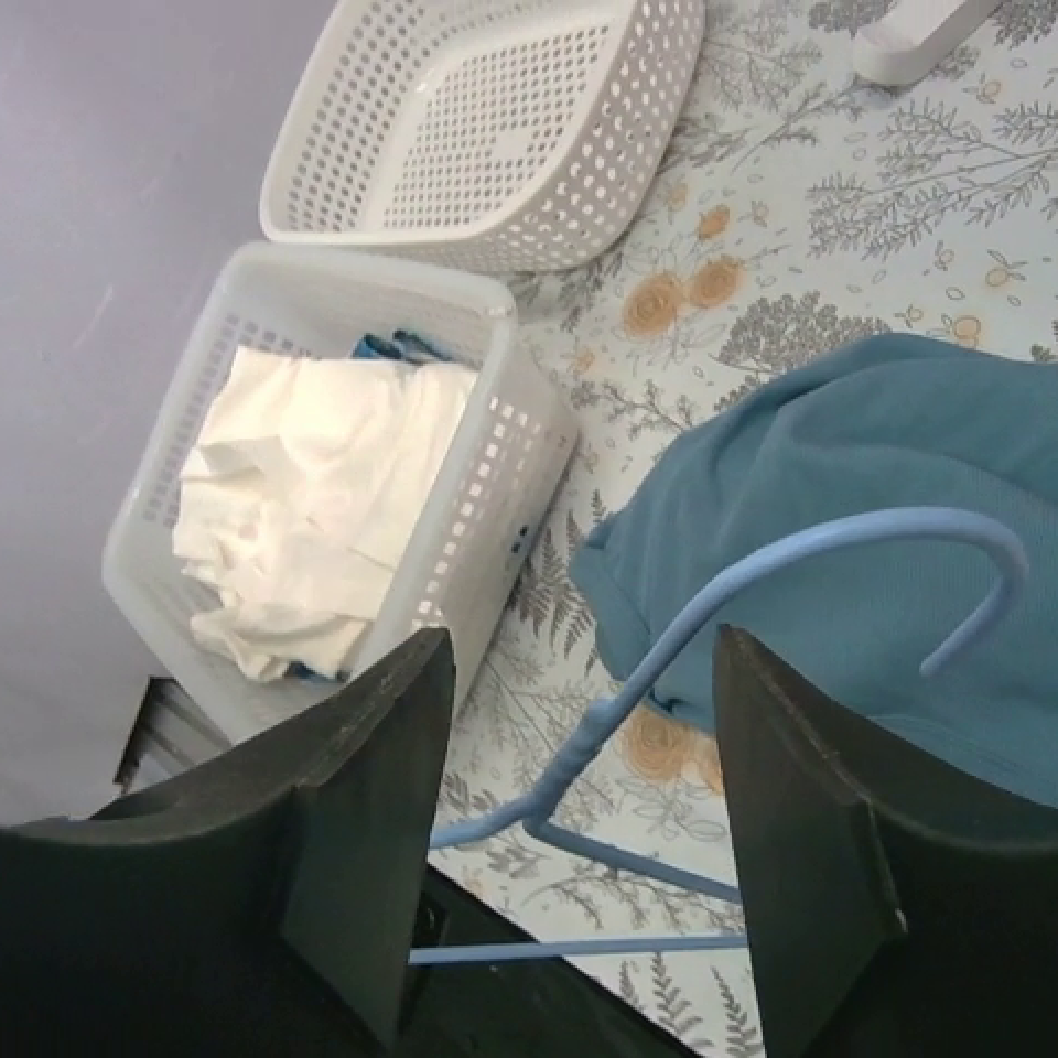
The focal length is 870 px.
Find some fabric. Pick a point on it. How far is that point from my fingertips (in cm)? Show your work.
Where the fingertips would meet: at (581, 650), depth ~ 14.9 cm
Fabric: at (316, 457), depth ~ 57.3 cm
Forward = object depth - fingertip depth = 57.3 - 14.9 = 42.4 cm
Right of the fingertips ~ -18.0 cm
Down from the fingertips ~ -7.3 cm
Straight-line distance = sqrt(forward**2 + right**2 + down**2) = sqrt(42.4**2 + (-18.0)**2 + (-7.3)**2) = 46.6 cm
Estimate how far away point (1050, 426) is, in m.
0.299
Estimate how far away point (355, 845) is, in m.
0.087
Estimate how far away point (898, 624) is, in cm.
30.7
